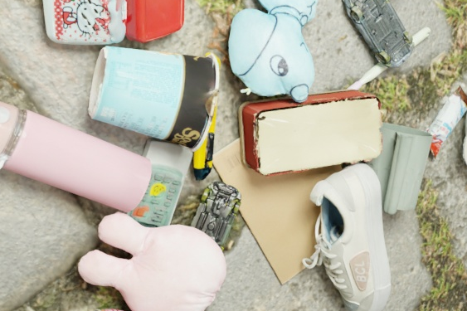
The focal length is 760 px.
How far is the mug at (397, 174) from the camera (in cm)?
99.9
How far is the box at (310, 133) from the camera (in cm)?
93.1
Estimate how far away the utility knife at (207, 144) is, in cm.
90.1
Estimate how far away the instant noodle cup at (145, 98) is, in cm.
82.8
